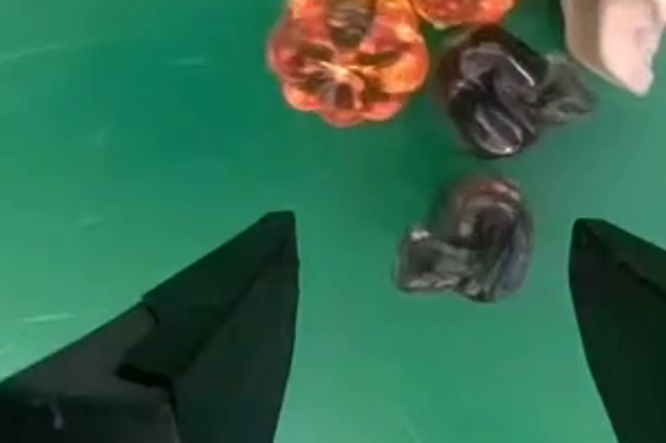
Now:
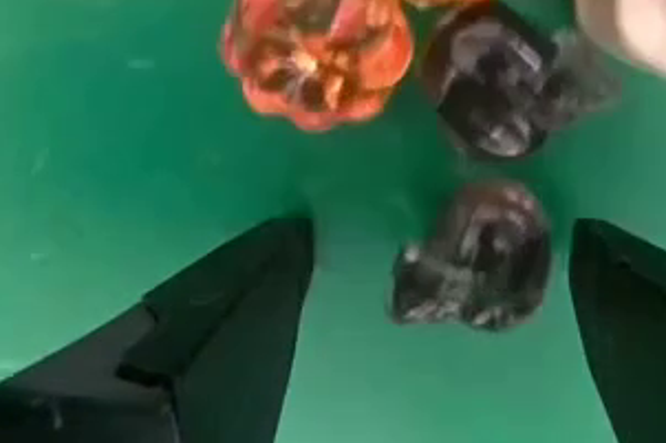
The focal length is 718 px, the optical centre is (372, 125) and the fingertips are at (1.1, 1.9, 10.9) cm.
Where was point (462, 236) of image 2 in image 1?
[459, 220]
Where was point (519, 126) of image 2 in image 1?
[514, 130]
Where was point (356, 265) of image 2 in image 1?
[367, 241]
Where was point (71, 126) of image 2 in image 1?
[128, 113]
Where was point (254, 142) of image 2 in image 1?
[286, 133]
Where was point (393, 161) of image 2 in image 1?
[404, 153]
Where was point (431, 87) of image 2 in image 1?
[441, 93]
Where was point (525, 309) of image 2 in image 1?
[515, 283]
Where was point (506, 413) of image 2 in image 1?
[494, 375]
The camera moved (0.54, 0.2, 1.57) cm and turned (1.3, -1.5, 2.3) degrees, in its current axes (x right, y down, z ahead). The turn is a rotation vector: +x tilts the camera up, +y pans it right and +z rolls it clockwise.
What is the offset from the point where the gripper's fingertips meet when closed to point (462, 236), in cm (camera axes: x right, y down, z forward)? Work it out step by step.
Match in image 1: (459, 220)
Lens distortion: small
Corrected for the turn = (459, 220) rotated by (-1.3, 1.5, -2.3) degrees = (483, 233)
Parallax in x = 483 - 462 = 21 px
Pixels from centre = 483 - 372 = 111 px
Depth = (focal length * move right - pixels from centre * move ahead) / parallax = (718 * 0.54 - 111 * 1.57) / 21 = (387.72 - 174.27) / 21 = 213.45 / 21 = 10.2 cm
Right of the camera = (x - centre x) * depth / focal length = (462 - 372) * 10.2 / 718 = 1.3 cm
Down from the camera = (y - centre y) * depth / focal length = (236 - 125) * 10.2 / 718 = 1.6 cm
From the fingertips = (right, down, depth) - fingertips = (1.3, 1.6, 10.2) - (1.1, 1.9, 10.9) = (0.2, -0.3, -0.7) cm
Between the fingers? yes
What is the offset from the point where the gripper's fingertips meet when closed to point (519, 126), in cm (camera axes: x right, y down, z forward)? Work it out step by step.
Match in image 1: (514, 130)
Lens distortion: small
Corrected for the turn = (514, 130) rotated by (-1.3, 1.5, -2.3) degrees = (534, 140)
Parallax in x = 534 - 519 = 15 px
Pixels from centre = 534 - 372 = 162 px
Depth = (focal length * move right - pixels from centre * move ahead) / parallax = (718 * 0.54 - 162 * 1.57) / 15 = (387.72 - 254.34) / 15 = 133.38 / 15 = 8.9 cm
Right of the camera = (x - centre x) * depth / focal length = (519 - 372) * 8.9 / 718 = 1.8 cm
Down from the camera = (y - centre y) * depth / focal length = (126 - 125) * 8.9 / 718 = 0.0 cm
From the fingertips = (right, down, depth) - fingertips = (1.8, 0.0, 8.9) - (1.1, 1.9, 10.9) = (0.7, -1.9, -2.0) cm
Between the fingers? no
